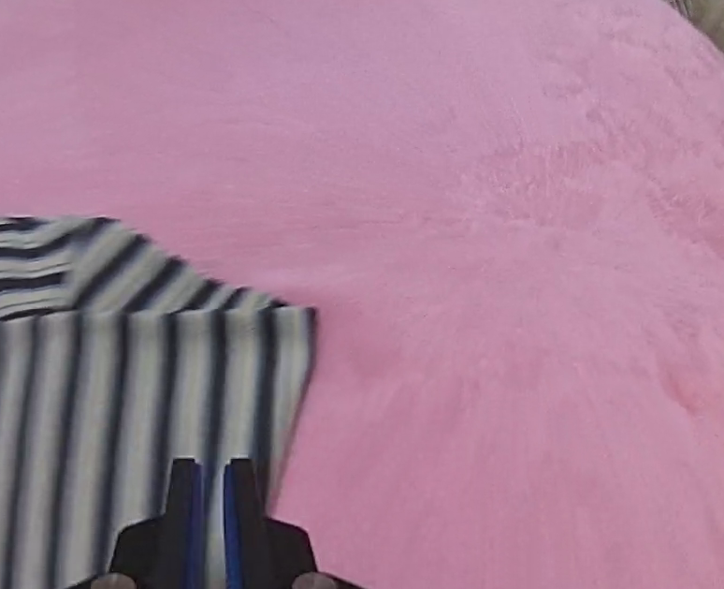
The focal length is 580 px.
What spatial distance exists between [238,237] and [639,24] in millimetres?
385

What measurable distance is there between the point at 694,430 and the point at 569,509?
2.72 inches

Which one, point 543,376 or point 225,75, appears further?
point 225,75

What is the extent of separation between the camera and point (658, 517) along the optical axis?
17.9 cm

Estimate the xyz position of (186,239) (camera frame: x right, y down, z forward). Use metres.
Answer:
(-0.079, -0.025, 0.250)

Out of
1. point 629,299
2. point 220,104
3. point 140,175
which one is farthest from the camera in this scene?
point 220,104

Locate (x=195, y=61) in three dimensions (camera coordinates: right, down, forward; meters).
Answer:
(-0.105, -0.161, 0.357)

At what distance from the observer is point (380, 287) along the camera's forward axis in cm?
23.6

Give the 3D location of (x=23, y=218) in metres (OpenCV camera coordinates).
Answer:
(-0.160, -0.039, 0.240)

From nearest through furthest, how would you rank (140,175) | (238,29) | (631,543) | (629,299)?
(631,543) → (629,299) → (140,175) → (238,29)

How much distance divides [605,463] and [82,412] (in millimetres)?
193

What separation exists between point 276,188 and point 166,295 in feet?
0.271

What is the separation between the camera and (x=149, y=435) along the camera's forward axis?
183 mm

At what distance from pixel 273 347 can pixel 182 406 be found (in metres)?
0.040

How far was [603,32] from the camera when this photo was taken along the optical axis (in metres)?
0.385

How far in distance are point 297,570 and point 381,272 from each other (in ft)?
0.552

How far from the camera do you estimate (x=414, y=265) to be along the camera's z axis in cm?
24.4

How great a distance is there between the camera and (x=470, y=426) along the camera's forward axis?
199 millimetres

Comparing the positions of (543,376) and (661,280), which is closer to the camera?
(543,376)

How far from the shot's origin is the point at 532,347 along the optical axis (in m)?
0.221

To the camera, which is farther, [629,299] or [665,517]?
[629,299]

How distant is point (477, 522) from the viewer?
179 millimetres

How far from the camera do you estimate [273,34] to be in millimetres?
381
